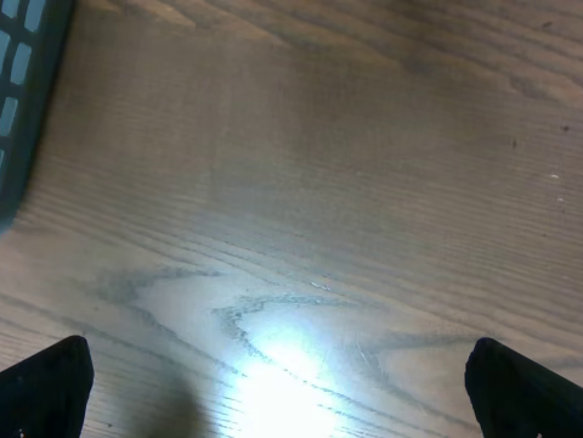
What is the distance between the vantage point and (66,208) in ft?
1.01

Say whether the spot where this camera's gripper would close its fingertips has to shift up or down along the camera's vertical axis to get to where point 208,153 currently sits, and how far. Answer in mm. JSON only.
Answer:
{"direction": "up", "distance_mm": 84}

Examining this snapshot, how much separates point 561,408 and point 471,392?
0.102 ft

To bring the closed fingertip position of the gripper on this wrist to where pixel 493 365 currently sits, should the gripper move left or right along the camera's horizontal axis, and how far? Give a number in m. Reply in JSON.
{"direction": "right", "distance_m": 0.049}

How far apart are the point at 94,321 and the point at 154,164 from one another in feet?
0.45

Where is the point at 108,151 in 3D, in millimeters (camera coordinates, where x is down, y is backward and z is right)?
(-53, -304, -144)

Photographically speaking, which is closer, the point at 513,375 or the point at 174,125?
the point at 513,375

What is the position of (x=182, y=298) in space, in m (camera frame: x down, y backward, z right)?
(0.063, -0.310, -0.087)

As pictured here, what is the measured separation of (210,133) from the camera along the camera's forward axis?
0.30 m

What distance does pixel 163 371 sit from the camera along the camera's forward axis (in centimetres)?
31.4

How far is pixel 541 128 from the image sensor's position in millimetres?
295

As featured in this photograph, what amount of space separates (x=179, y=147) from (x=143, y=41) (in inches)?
3.36

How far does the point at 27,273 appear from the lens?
12.27 inches

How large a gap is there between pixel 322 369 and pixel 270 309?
0.205 ft

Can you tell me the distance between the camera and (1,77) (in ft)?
0.77

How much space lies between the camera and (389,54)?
11.59 inches

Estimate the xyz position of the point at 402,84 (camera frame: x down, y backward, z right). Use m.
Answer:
(-0.100, -0.296, 0.082)

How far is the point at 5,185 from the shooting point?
0.28 m

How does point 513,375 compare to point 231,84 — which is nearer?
point 513,375

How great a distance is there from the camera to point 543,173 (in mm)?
297

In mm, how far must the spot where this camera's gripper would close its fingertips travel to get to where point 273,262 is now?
211

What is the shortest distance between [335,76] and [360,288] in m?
0.16

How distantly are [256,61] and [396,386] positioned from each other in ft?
0.89

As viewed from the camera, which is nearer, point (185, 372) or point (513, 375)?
point (513, 375)

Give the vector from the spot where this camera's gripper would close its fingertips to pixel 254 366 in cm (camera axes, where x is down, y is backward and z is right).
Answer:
(8.3, -21.7, -2.5)
